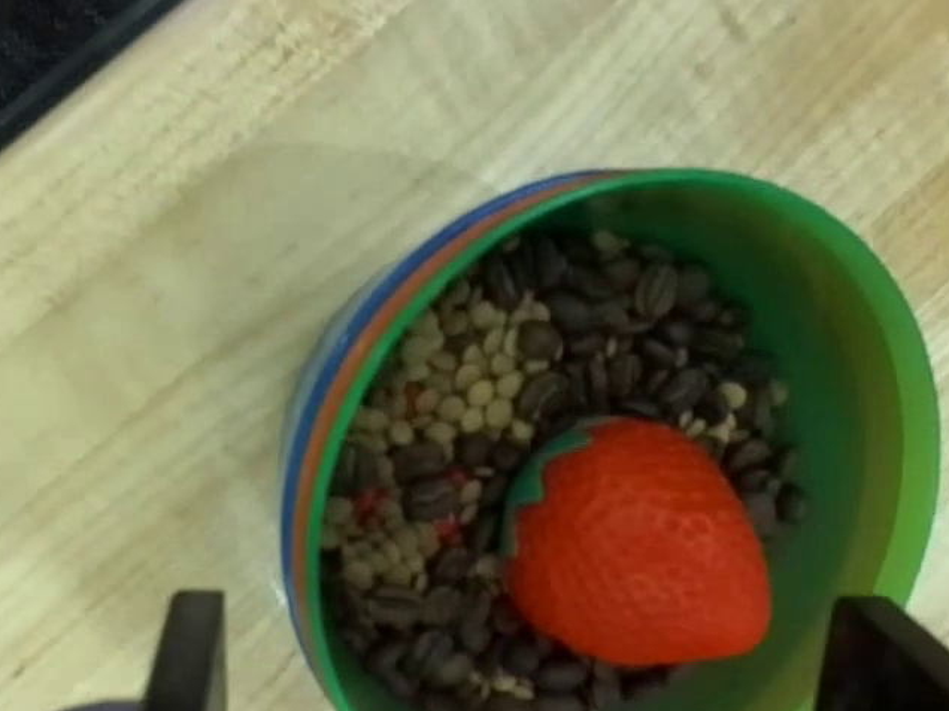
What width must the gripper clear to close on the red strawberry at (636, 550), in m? 0.045
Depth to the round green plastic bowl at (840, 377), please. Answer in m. 0.215
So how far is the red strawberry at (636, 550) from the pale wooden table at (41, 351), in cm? 11.6
